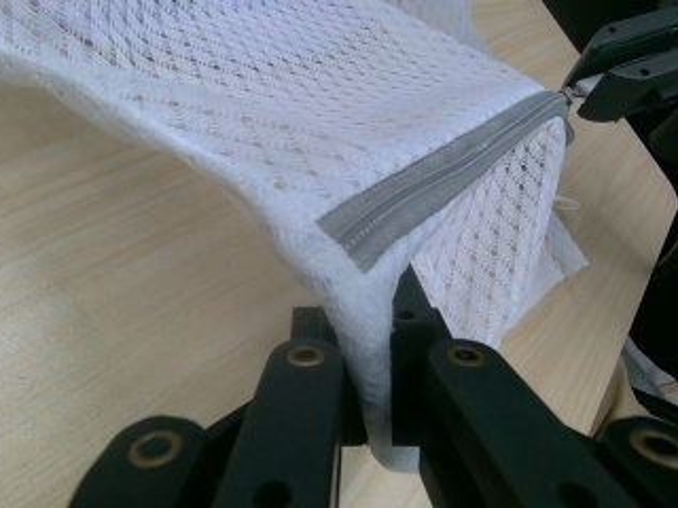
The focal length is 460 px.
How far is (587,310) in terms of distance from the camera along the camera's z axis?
307mm

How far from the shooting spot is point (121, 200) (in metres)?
0.153

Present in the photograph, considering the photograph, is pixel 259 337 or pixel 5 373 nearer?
pixel 5 373

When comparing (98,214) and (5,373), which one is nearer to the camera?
(5,373)

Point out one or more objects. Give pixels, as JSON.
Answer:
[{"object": "grey tape ended", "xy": [439, 191]}]

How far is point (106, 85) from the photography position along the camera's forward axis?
135mm

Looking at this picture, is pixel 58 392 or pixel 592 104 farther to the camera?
pixel 592 104

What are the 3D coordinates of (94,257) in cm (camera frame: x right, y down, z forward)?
(-7.8, 0.1, 14.2)

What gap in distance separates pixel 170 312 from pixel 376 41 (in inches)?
6.53

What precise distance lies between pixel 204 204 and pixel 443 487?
0.436 ft

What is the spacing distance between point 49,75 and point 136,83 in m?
0.038

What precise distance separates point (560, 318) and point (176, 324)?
0.759 ft

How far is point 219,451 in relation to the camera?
6.1 cm

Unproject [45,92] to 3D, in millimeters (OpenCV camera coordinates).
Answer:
(-100, -55, 151)

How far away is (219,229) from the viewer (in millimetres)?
171

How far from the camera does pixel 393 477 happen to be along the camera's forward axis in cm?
17.3

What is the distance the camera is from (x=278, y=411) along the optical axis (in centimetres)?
6.0

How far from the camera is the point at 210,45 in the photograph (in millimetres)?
181
